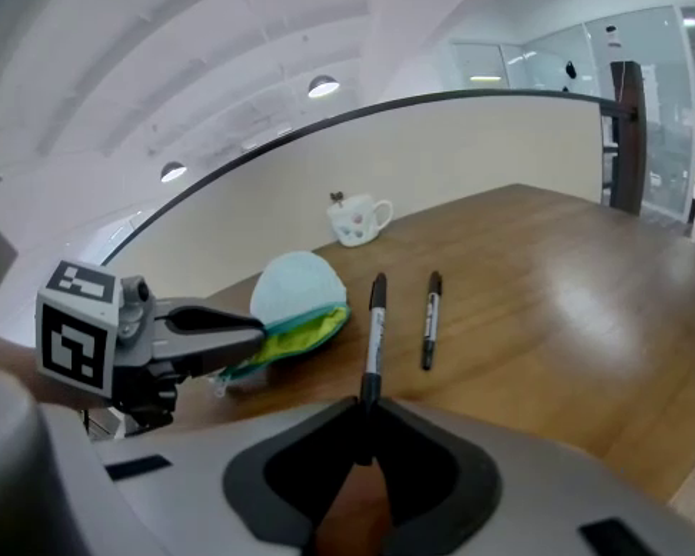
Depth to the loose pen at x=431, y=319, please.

About 20.1 centimetres.

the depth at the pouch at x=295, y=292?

28.9 centimetres from the camera.

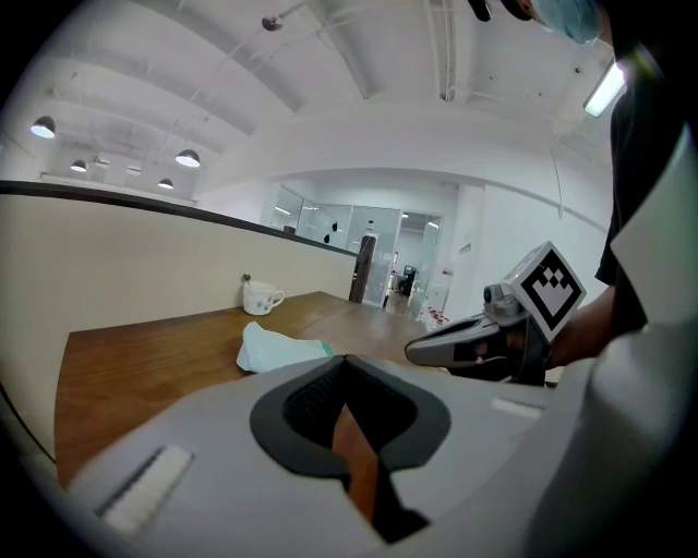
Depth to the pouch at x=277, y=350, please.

About 28.4 centimetres.

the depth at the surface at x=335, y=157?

210.8 centimetres from the camera.

